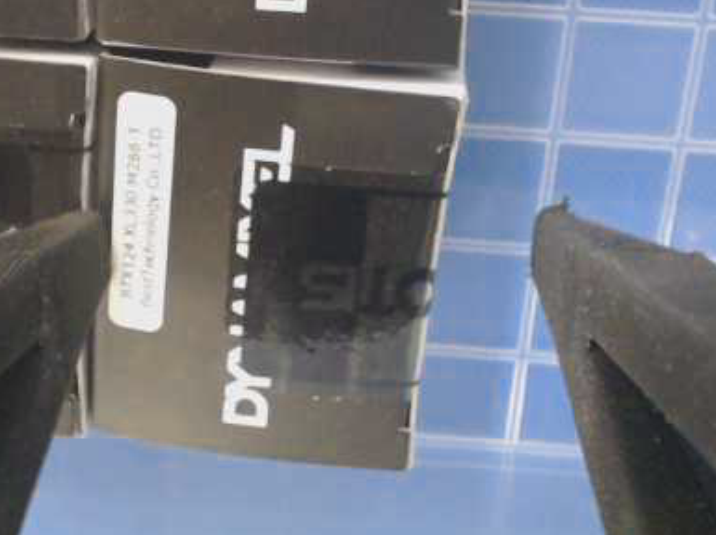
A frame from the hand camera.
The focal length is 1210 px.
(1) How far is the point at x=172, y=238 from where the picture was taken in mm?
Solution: 163 millimetres
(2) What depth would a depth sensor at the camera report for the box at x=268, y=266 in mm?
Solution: 165 millimetres
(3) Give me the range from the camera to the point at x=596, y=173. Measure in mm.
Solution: 215 millimetres
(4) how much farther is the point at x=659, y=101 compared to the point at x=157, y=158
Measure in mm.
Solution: 51 millimetres
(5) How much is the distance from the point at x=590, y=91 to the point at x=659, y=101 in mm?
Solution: 12 millimetres
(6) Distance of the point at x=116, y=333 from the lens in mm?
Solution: 169 millimetres
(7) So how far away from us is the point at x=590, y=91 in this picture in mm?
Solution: 209 millimetres
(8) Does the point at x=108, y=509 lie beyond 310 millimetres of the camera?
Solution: No
